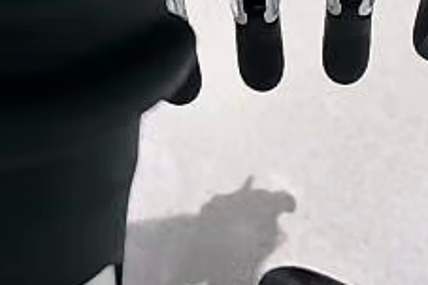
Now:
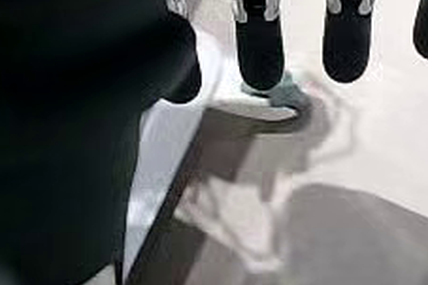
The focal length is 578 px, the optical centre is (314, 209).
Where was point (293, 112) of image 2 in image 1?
hidden
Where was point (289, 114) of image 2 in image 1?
hidden
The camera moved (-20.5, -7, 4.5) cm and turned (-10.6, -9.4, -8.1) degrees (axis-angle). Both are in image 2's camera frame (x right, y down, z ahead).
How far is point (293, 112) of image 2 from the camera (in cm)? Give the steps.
In image 1: hidden, so can't triangulate
Depth by eye ≈ 75.9 cm
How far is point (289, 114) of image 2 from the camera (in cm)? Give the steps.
In image 1: hidden, so can't triangulate
Depth by eye ≈ 76.3 cm
